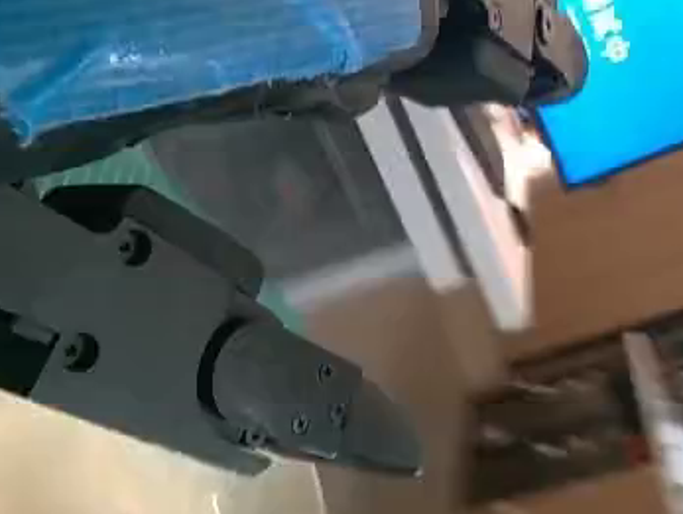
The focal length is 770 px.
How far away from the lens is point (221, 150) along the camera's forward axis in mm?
1715

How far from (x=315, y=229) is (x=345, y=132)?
23.7 cm

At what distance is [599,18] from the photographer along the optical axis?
48.59 inches

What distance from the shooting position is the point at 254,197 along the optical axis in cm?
174.3

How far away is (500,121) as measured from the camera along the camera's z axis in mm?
1652

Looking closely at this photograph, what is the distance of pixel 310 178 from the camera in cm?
168.9

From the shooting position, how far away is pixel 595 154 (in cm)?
131.4

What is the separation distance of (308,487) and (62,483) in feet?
0.433

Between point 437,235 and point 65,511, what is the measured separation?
1047 mm

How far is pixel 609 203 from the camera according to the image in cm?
328.8

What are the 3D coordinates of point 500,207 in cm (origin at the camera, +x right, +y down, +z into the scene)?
(31.3, -9.6, 148.4)

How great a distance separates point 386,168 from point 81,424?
1.004 m

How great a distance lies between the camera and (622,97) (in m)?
1.267

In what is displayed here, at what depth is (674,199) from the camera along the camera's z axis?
10.339 feet

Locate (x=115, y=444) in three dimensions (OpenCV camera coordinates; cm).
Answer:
(-10.5, 8.8, 38.4)

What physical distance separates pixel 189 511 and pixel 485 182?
3.614 ft

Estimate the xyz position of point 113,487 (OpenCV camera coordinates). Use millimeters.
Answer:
(-103, 105, 373)

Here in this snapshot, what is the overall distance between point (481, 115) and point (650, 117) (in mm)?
327
